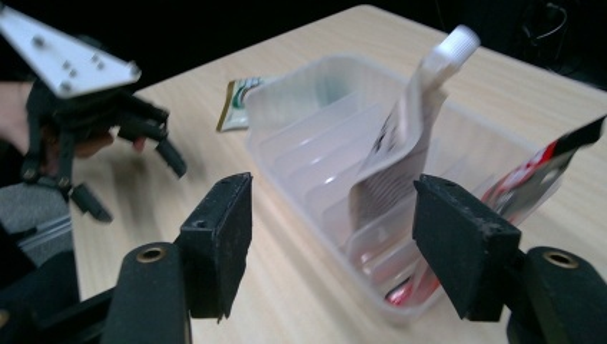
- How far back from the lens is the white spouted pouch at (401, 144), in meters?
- 0.157 m
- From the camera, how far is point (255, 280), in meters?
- 0.266 m
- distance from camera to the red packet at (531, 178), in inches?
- 6.5 in
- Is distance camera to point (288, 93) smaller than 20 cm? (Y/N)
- N
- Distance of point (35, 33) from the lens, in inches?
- 8.7 in
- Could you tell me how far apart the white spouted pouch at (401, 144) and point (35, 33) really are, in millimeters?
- 265 mm
